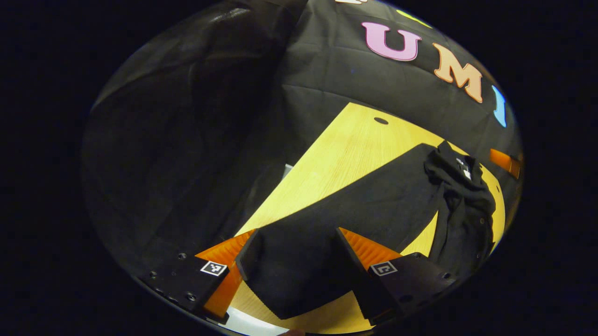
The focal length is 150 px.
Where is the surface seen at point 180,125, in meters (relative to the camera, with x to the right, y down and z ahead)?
(-0.288, -0.122, 0.256)

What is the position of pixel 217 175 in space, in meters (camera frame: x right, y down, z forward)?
(-0.278, 0.020, 0.454)

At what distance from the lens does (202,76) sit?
23.5 centimetres

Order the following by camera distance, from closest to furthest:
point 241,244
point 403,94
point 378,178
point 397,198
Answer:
point 241,244, point 397,198, point 378,178, point 403,94

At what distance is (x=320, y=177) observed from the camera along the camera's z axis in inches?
8.27

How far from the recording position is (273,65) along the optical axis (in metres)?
0.547

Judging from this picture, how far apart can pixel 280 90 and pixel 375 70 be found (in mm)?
538

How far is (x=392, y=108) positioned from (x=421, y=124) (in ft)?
0.601

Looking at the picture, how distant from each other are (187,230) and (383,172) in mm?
559

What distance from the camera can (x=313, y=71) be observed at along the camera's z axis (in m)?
0.620

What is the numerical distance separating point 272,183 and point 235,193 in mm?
245

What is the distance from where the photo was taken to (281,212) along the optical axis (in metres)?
0.164

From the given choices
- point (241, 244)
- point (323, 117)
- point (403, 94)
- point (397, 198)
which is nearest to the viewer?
point (241, 244)

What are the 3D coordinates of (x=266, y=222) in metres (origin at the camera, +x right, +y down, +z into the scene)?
(-0.036, 0.066, 0.151)

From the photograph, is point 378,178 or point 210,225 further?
point 210,225

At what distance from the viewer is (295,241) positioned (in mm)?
136

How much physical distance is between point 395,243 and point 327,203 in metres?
0.108

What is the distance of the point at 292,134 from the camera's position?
0.927m

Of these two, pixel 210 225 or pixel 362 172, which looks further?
pixel 210 225

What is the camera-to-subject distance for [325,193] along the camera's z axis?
0.187m

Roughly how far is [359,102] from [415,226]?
0.715m

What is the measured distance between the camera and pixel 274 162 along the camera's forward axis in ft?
2.740

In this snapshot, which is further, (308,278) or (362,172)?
(362,172)
